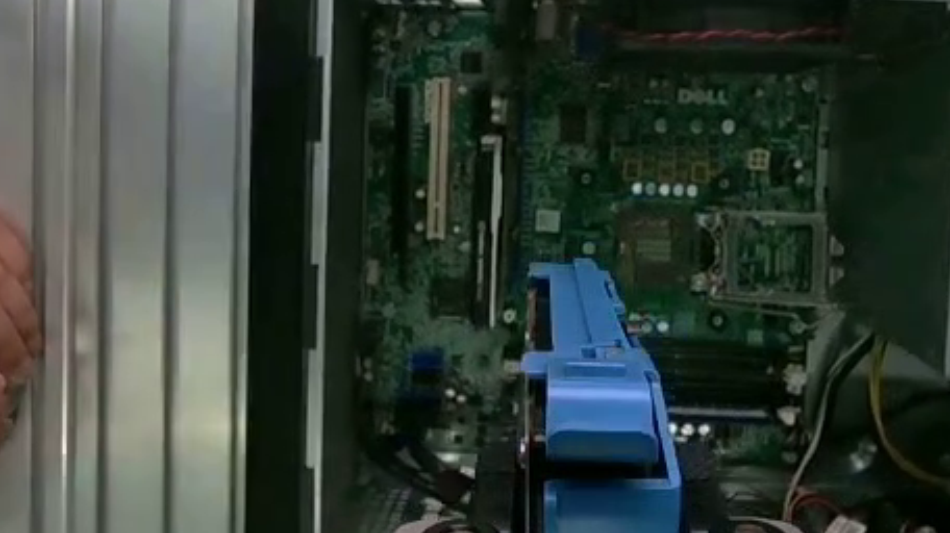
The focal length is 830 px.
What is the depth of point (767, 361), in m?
0.446
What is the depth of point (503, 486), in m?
0.133
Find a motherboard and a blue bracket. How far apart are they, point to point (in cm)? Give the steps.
Motherboard: pixel (557, 153), depth ≈ 44.9 cm
Blue bracket: pixel (613, 486), depth ≈ 12.8 cm
Offset in the image plane ≈ 5.6 cm
Depth offset = 44.9 − 12.8 = 32.1 cm
Distance = √(offset in the image plane² + depth offset²) = √(5.6² + 32.1²) = 32.6 cm
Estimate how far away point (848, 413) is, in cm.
45.6
